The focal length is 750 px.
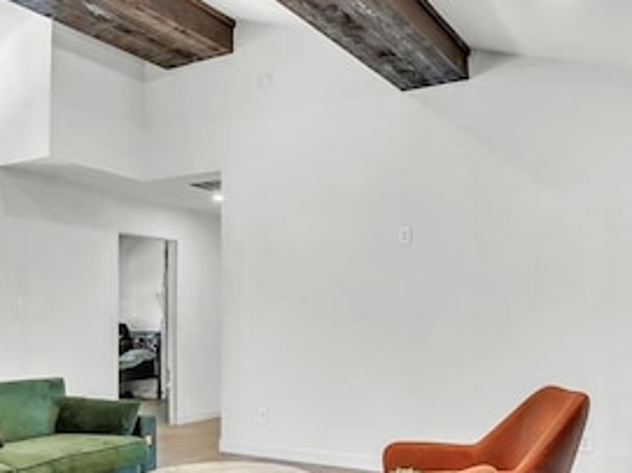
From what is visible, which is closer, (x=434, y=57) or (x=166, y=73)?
(x=434, y=57)

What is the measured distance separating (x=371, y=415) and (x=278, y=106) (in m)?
2.52

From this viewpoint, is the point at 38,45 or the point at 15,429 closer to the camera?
the point at 15,429

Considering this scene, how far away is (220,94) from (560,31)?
2831mm

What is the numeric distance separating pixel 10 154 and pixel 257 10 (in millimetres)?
2248

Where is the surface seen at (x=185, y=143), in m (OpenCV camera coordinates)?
(-1.13, -0.78, 6.48)

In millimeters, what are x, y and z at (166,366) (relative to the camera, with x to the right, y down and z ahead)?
(-1569, 1370, 7688)

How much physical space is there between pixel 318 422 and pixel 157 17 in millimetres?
3185

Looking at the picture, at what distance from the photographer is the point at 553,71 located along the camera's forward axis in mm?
5182

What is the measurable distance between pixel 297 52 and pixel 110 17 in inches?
58.3

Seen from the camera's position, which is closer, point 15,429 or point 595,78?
point 15,429

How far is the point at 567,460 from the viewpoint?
283cm

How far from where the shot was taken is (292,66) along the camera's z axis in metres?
6.09

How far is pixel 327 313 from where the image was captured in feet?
19.0

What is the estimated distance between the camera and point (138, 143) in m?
6.57

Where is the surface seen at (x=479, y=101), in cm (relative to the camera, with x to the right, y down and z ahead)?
(109, -89, 538)

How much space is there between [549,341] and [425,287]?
91 cm

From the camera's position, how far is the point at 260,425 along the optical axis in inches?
234

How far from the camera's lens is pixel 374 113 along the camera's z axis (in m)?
5.74

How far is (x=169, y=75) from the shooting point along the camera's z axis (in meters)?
6.60

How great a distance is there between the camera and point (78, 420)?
169 inches

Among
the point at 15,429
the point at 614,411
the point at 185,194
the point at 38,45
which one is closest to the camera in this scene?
the point at 15,429

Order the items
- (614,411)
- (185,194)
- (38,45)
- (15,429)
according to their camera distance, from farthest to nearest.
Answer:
(185,194)
(38,45)
(614,411)
(15,429)
